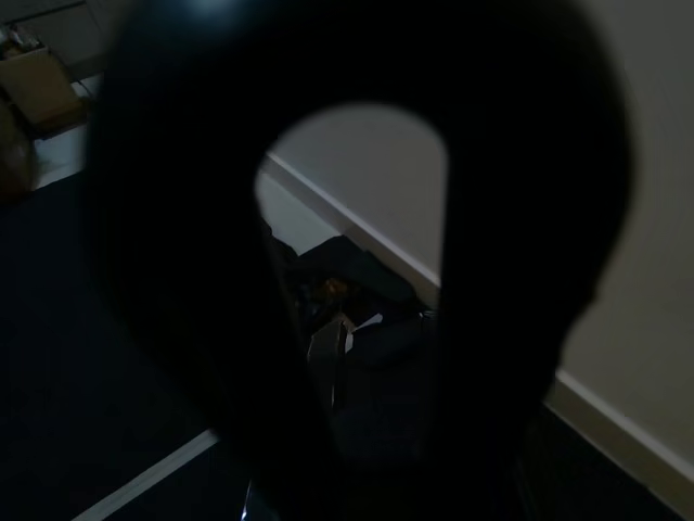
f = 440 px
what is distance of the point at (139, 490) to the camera 71.0cm.
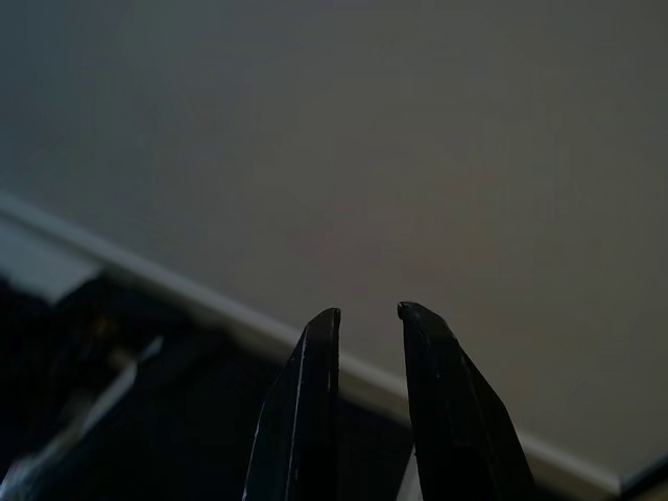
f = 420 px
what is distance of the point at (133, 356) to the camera 84.8cm.
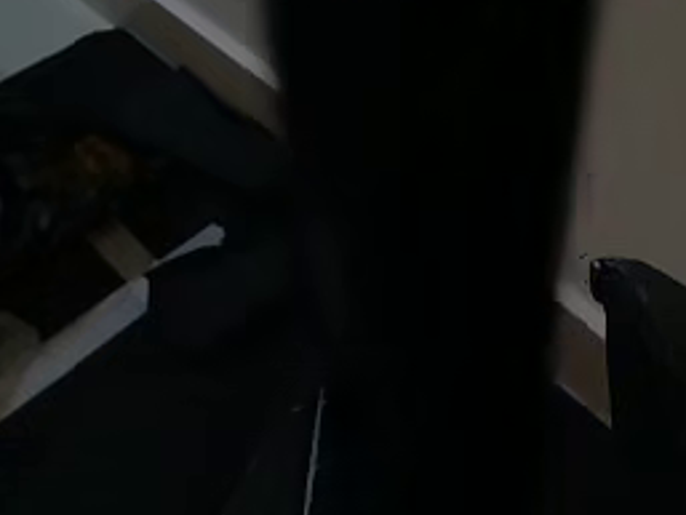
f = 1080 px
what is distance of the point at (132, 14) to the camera 98.4cm.
